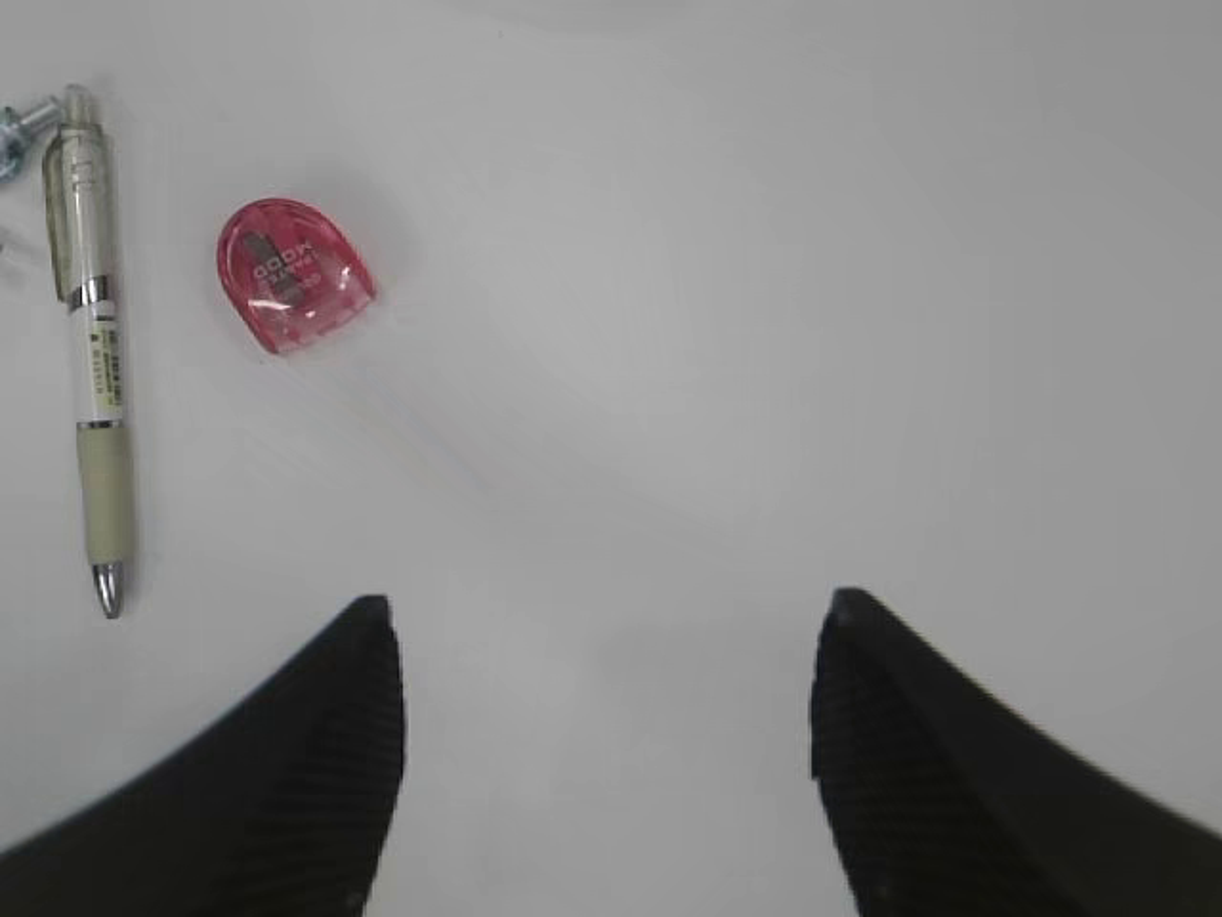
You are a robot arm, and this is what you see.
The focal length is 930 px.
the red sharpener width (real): 37 mm
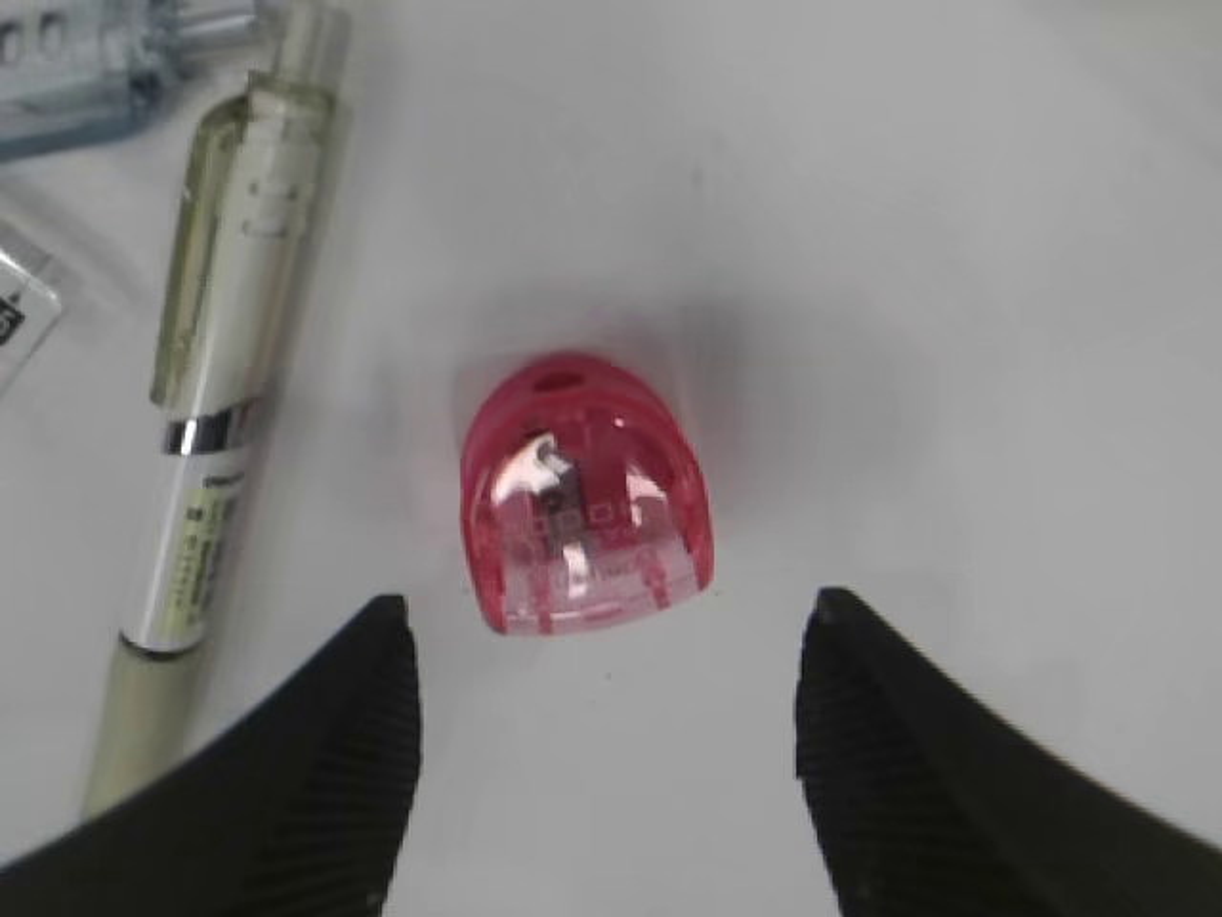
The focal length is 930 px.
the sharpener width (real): 35 mm
